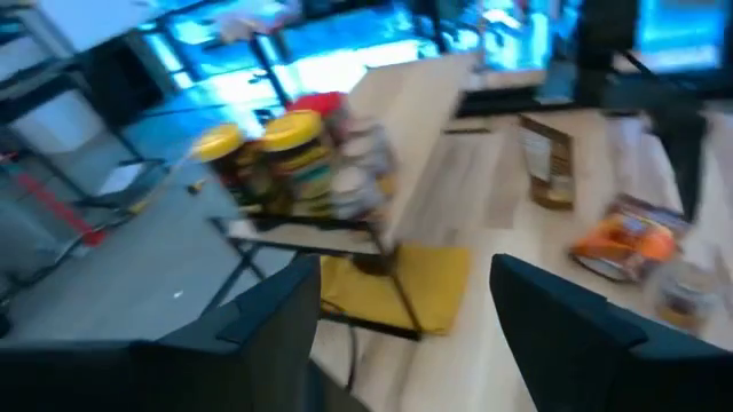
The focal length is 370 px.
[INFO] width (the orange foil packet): 7.5 centimeters
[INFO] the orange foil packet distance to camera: 39.2 centimeters
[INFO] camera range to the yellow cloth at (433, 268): 46.2 centimeters
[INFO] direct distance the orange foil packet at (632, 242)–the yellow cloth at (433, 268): 21.7 centimeters
